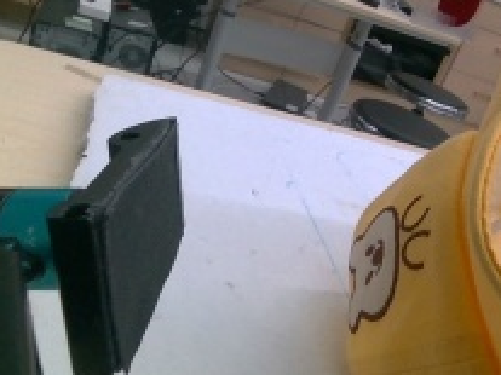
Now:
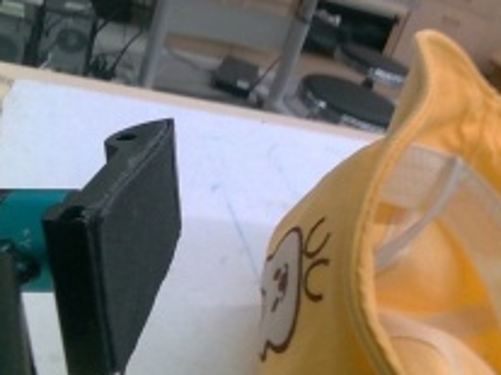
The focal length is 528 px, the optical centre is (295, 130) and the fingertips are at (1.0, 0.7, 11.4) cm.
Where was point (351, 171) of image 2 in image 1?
[446, 156]
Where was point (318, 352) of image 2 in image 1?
[420, 315]
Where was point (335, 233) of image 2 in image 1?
[434, 208]
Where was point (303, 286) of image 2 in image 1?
[401, 257]
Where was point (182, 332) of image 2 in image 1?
[267, 307]
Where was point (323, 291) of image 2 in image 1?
[423, 260]
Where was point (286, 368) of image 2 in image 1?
[383, 334]
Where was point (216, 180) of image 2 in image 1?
[290, 177]
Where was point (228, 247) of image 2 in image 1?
[306, 238]
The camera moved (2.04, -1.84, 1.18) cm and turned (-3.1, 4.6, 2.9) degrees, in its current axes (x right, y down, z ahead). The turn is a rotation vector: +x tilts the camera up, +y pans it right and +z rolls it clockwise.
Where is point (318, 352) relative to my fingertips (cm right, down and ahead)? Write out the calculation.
Match in image 1: (420, 315)
Lens distortion: small
Corrected for the turn = (420, 315) rotated by (3.1, -4.6, -2.9) degrees = (382, 276)
Parallax in y = 276 - 352 = -76 px
Pixels from centre = 276 - 130 = 146 px
Depth = (focal length * move down - pixels from centre * move ahead) / parallax = (528 * (-1.84) - 146 * 1.18) / (-76) = (-971.52 - 172.28) / (-76) = -1143.8 / (-76) = 15.0 cm
Right of the camera = (x - centre x) * depth / focal length = (318 - 295) * 15.0 / 528 = 0.7 cm
Down from the camera = (y - centre y) * depth / focal length = (352 - 130) * 15.0 / 528 = 6.3 cm
Offset = (right, down, depth) - fingertips = (0.7, 6.3, 15.0) - (1.0, 0.7, 11.4) = (-0.3, 5.6, 3.6) cm
Between the fingers? no
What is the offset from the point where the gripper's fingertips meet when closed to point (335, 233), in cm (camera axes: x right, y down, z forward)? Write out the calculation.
Match in image 1: (434, 208)
Lens distortion: small
Corrected for the turn = (434, 208) rotated by (3.1, -4.6, -2.9) degrees = (392, 172)
Parallax in y = 172 - 233 = -61 px
Pixels from centre = 172 - 130 = 42 px
Depth = (focal length * move down - pixels from centre * move ahead) / parallax = (528 * (-1.84) - 42 * 1.18) / (-61) = (-971.52 - 49.56) / (-61) = -1021.08 / (-61) = 16.7 cm
Right of the camera = (x - centre x) * depth / focal length = (335 - 295) * 16.7 / 528 = 1.3 cm
Down from the camera = (y - centre y) * depth / focal length = (233 - 130) * 16.7 / 528 = 3.3 cm
Offset = (right, down, depth) - fingertips = (1.3, 3.3, 16.7) - (1.0, 0.7, 11.4) = (0.3, 2.6, 5.3) cm
Between the fingers? no
